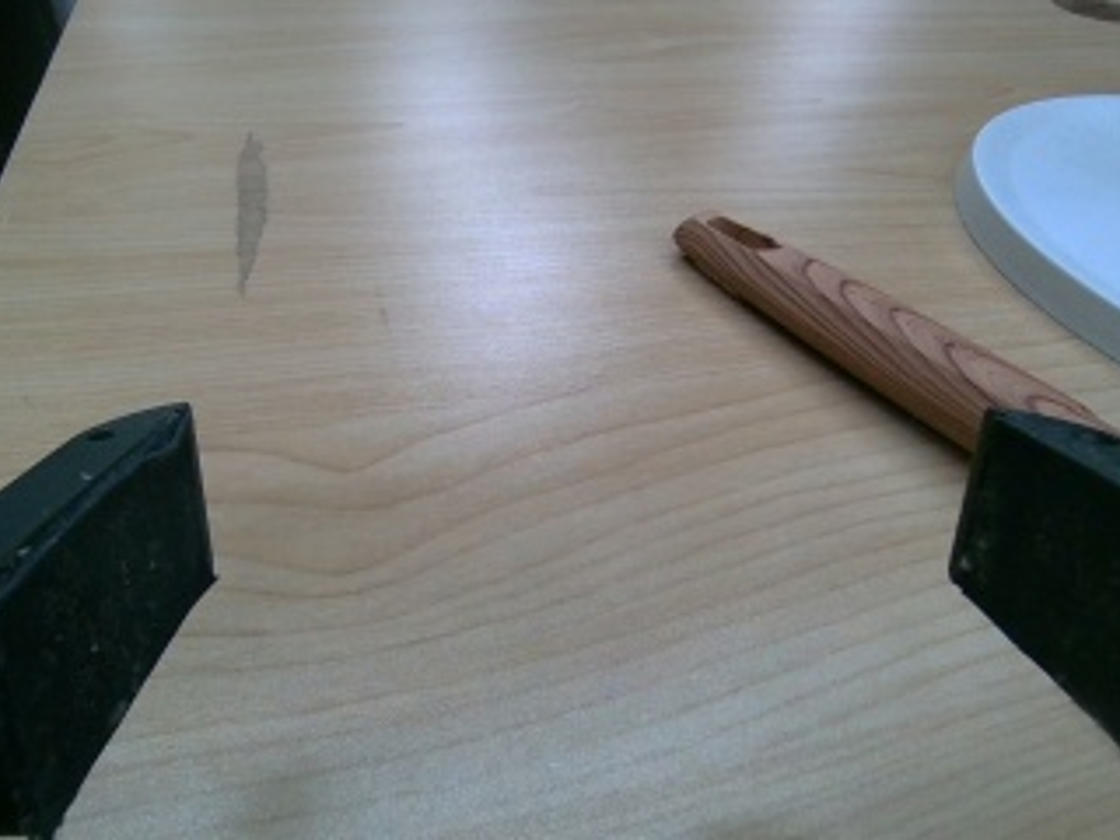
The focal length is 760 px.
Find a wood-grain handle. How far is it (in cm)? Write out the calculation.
Location: (890, 344)
Endpoints: (865, 384), (908, 308)
Span in pixels = √((908 - 865)² + (384 - 308)²) = 87 px
Real span ≈ 2.1 cm
Depth = focal length · real span / span in pixels = 760 · 2.1 / 87 = 18.3 cm
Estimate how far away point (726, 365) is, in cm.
18.8
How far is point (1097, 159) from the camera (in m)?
0.262
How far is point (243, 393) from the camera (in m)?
0.172
